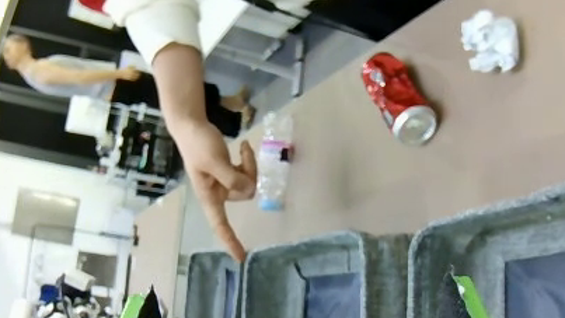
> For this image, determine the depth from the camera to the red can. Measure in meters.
0.534
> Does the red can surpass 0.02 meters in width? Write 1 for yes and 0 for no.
1
